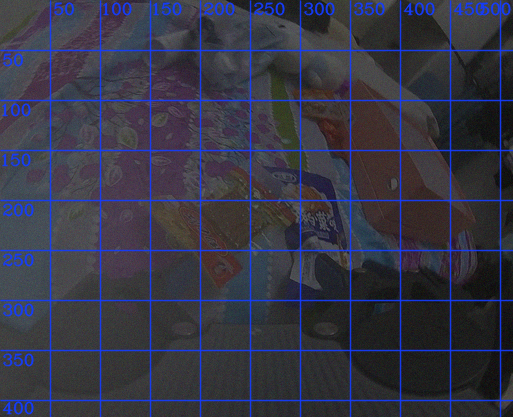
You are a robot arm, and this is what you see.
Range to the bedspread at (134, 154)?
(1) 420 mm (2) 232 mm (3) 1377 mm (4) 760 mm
(2)
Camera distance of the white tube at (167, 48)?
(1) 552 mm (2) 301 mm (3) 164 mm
(2)
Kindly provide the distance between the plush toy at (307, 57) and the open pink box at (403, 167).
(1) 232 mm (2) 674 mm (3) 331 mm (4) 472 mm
(3)
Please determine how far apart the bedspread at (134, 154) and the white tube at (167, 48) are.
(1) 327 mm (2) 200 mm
(2)
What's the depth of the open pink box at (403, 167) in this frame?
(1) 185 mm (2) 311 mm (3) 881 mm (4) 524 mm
(2)
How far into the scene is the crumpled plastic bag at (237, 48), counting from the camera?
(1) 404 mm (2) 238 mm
(1)
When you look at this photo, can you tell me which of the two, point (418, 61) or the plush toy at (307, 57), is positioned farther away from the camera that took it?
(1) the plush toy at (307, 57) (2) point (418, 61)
(2)
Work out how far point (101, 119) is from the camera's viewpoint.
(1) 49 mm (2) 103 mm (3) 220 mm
(3)
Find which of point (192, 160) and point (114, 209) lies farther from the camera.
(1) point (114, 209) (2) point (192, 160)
(2)
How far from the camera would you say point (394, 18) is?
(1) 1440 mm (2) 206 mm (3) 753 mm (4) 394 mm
(1)
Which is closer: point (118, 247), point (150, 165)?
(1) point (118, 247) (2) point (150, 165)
(1)
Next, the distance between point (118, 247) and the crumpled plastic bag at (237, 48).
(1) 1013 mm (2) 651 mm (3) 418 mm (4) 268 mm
(3)
